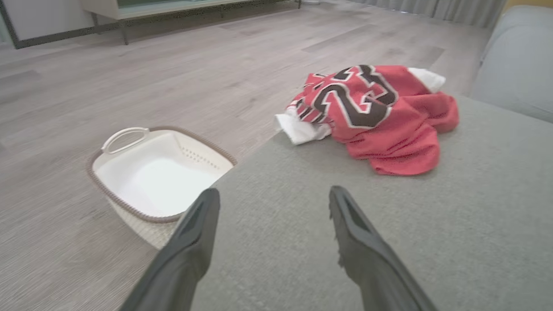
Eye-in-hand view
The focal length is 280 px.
What's the spatial distance between the spot at pixel <191, 276> and the garment seen at <376, 110>? (in mm)
Just about 235 millimetres.
What distance separates the garment seen at <376, 110> from the camera? (in mm)
Close to 265 millimetres.
Depth check: which is nearer the camera, the spot at pixel <488, 297> or the spot at pixel <27, 259>?
The spot at pixel <488, 297> is closest.
What depth would a depth sensor at the camera report for the basket seen at <159, 174>? (in mm)
I'd say 657 millimetres.
How far are the spot at pixel <469, 271> and the basket seen at <159, 174> from each other? (in mm)
Close to 627 millimetres.
